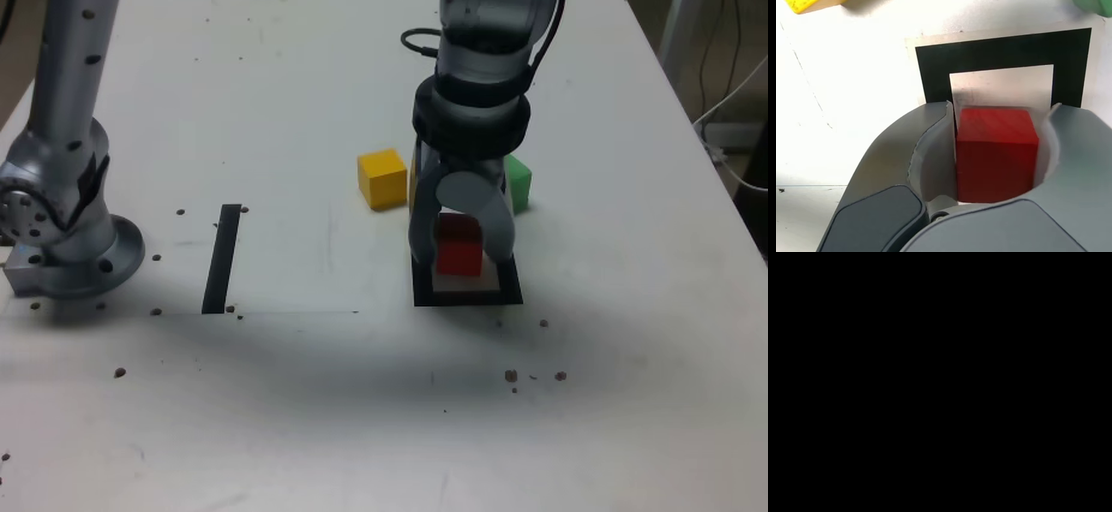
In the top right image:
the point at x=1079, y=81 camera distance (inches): 5.8
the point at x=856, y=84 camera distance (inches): 6.6
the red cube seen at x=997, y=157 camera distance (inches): 4.9
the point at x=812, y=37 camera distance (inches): 6.2
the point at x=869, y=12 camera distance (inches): 5.7
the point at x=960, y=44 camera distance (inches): 5.7
